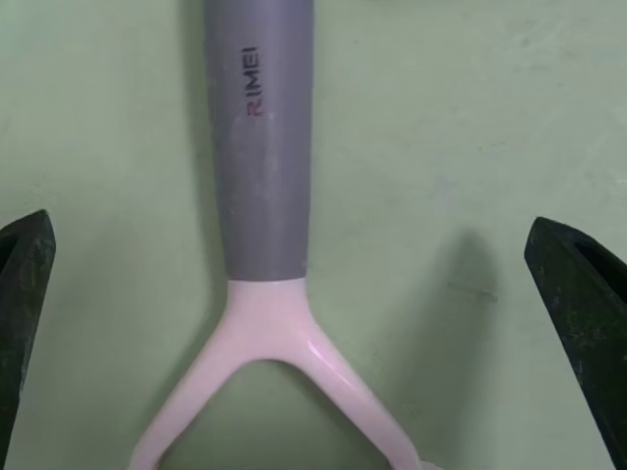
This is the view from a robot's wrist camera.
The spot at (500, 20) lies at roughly 14.9 centimetres from the camera.
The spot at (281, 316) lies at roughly 13.4 centimetres from the camera.
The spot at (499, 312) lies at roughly 14.7 centimetres from the camera.
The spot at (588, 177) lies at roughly 14.8 centimetres from the camera.
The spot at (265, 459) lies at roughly 14.7 centimetres from the camera.
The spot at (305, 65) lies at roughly 13.4 centimetres from the camera.
